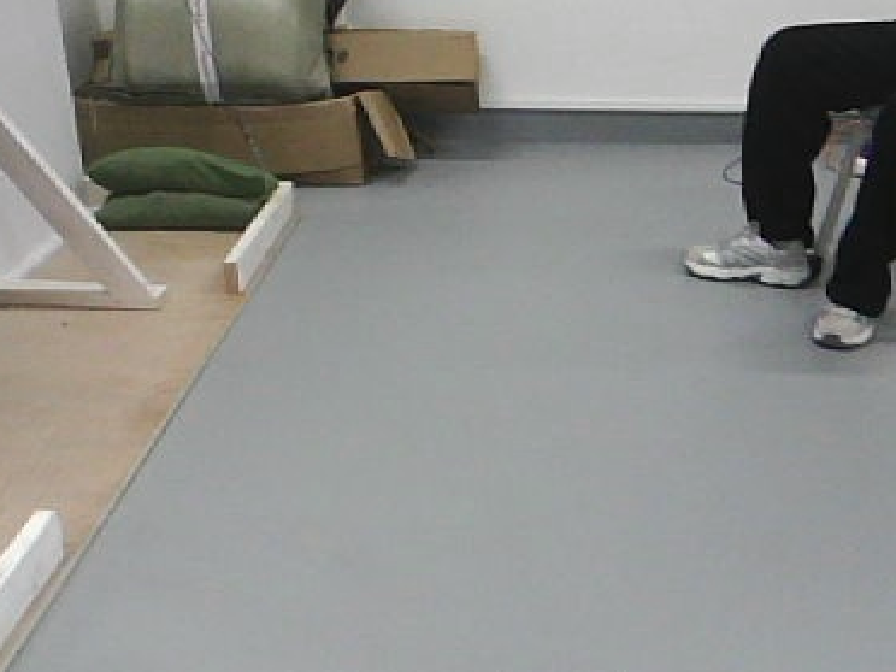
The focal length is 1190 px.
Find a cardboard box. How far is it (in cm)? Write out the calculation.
Pixel: (429, 68)
Opposite edges: (403, 30), (403, 112)
Span in pixels = 112 - 30 = 82 px
Actual span ≈ 24.0 cm
Distance from the camera = focal length * actual span / span in pixels = 1190 * 24.0 / 82 = 348.3 cm
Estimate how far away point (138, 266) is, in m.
2.892
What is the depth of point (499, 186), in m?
3.559
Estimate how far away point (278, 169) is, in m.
3.522
